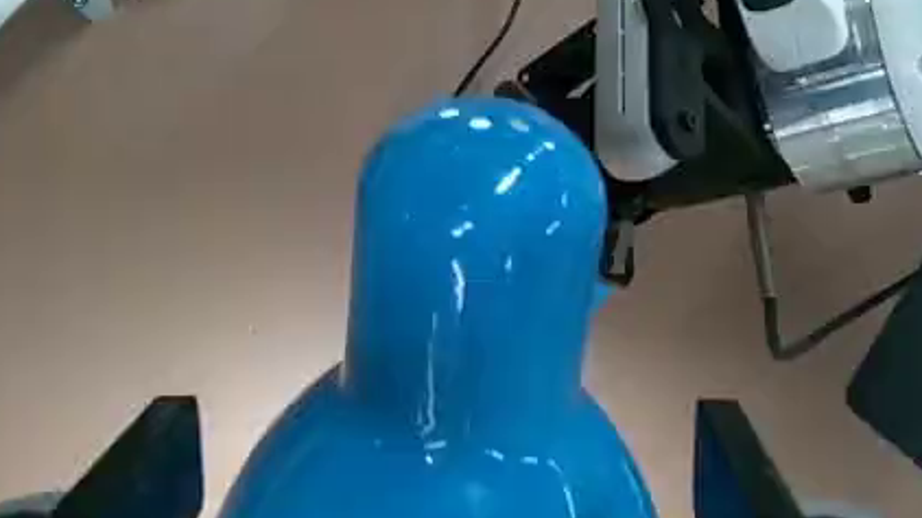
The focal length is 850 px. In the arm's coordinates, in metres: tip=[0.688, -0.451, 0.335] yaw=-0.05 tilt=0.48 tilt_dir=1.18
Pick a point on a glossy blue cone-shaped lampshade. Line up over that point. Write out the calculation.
Glossy blue cone-shaped lampshade: pixel (451, 477)
Where the gripper would land: (445, 412)
Offset right in the image ≈ 0.002 m
Offset up in the image ≈ -0.012 m
Image right, in the arm's axes = (cos(yaw), sin(yaw)) = (cos(-0.05), sin(-0.05)) = (0.999, -0.050)
Image up, in the arm's axes = (-sin(yaw), cos(yaw)) = (0.050, 0.999)
Move = offset right * image right + offset up * image up = 0.002 * (0.999, -0.050) + (-0.012) * (0.050, 0.999) = (0.001, -0.012) m
New position = tip + move = (0.688, -0.451) + (0.001, -0.012) = (0.689, -0.463) m
Length of the move = sqrt(0.001^2 + (-0.012)^2) = 0.012 m
Already lined up (within 0.02 m)? 0.012 < 0.02, so yes
